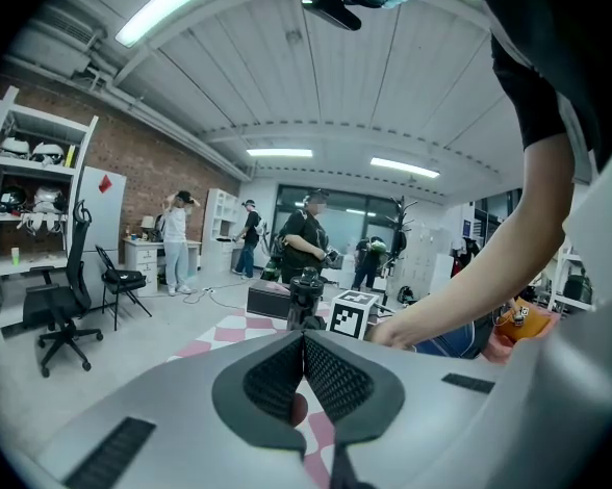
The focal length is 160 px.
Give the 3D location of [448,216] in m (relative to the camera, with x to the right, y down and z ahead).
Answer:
(4.100, -0.830, 3.652)

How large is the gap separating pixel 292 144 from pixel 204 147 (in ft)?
5.933

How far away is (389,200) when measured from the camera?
4.174m

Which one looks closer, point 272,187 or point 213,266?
point 213,266

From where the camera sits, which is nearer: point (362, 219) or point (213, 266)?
point (213, 266)

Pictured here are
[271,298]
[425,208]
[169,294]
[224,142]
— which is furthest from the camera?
[425,208]

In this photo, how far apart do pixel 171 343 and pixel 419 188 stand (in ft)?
19.335

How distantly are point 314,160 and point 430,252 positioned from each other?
3.736m

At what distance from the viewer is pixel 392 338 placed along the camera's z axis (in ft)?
0.670

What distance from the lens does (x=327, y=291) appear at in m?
3.607

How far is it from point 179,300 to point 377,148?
13.954 feet

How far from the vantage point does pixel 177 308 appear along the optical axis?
1.639 meters

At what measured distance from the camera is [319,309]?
2.346 ft

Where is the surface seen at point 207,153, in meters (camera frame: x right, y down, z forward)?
(-2.089, -1.974, 2.793)

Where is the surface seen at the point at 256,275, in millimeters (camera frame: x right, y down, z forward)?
(-1276, 792, 3913)

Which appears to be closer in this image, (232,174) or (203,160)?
(203,160)

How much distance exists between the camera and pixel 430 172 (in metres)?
2.263

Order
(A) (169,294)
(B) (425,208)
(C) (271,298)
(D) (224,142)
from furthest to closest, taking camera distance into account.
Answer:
1. (B) (425,208)
2. (D) (224,142)
3. (A) (169,294)
4. (C) (271,298)

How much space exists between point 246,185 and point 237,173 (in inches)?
29.69

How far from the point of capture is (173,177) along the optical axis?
2376 mm

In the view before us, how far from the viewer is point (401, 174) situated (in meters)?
3.380

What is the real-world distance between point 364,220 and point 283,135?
3.025 metres

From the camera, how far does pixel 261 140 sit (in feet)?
9.739
